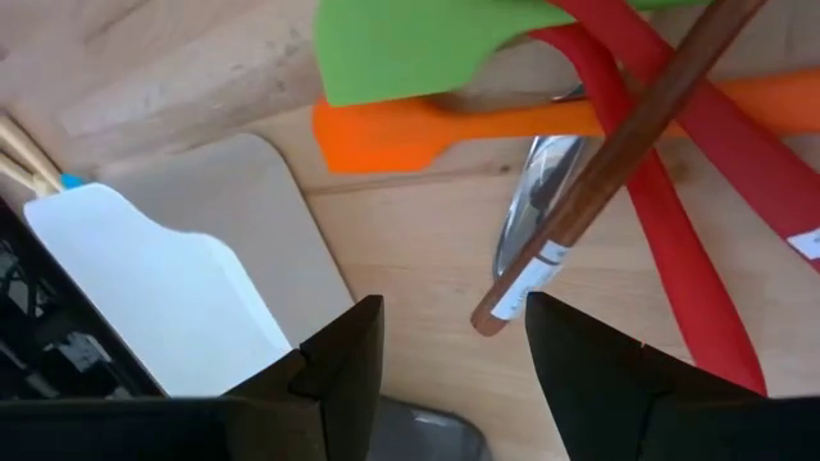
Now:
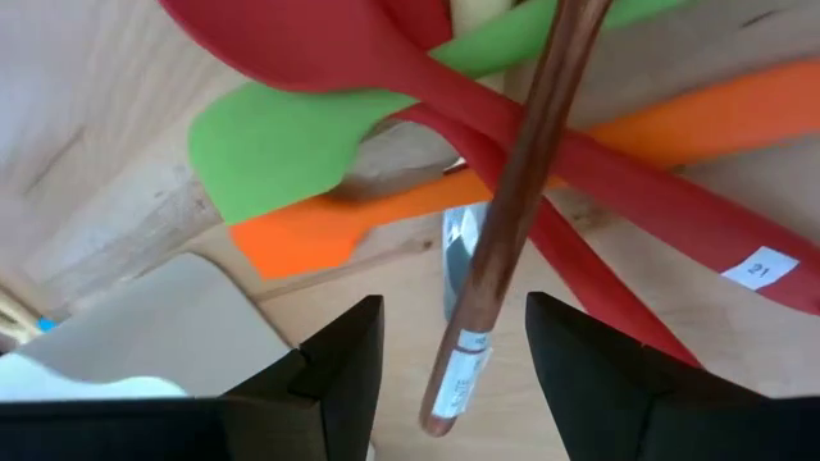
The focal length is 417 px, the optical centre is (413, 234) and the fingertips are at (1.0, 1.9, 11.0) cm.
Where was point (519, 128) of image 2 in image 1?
[661, 73]
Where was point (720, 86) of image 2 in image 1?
out of view
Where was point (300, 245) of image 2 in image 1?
[382, 144]
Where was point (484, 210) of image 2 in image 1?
[576, 145]
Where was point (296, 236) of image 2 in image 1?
[382, 134]
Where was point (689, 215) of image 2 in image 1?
[780, 182]
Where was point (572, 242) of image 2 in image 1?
[663, 192]
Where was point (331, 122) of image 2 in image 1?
[476, 23]
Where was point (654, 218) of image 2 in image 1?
[749, 183]
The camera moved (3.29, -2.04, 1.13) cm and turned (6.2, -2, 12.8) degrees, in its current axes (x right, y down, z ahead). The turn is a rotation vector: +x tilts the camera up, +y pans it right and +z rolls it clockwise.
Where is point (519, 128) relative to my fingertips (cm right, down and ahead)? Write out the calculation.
Same point in image 1: (661, 73)
Lens distortion: small
Corrected for the turn = (661, 73) rotated by (-6.2, 2, -12.8) degrees = (634, 69)
Shift in x = 634 - 519 = 115 px
Pixels from centre = 634 - 413 = 221 px
Depth = (focal length · move right - pixels from centre · move ahead) / shift = (417 · 3.29 - 221 · 1.13) / 115 = (1371.93 - 249.73) / 115 = 1122.2 / 115 = 9.8 cm
Right of the camera = (x - centre x) · depth / focal length = (519 - 413) · 9.8 / 417 = 2.5 cm
Down from the camera = (y - centre y) · depth / focal length = (128 - 234) · 9.8 / 417 = -2.5 cm
Offset = (right, down, depth) - fingertips = (2.5, -2.5, 9.8) - (1.0, 1.9, 11.0) = (1.5, -4.4, -1.2) cm
Would closing now pinch that exact spot? no
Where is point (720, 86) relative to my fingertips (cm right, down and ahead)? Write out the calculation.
Same point in image 1: out of view, so can't triangulate
Depth by eye ≈ 9.0 cm
Right of the camera ≈ 6.8 cm
Down from the camera ≈ -3.3 cm
Offset = (right, down, depth) - fingertips = (6.8, -3.3, 9.0) - (1.0, 1.9, 11.0) = (5.8, -5.2, -2.0) cm
Would closing now pinch that exact spot? no
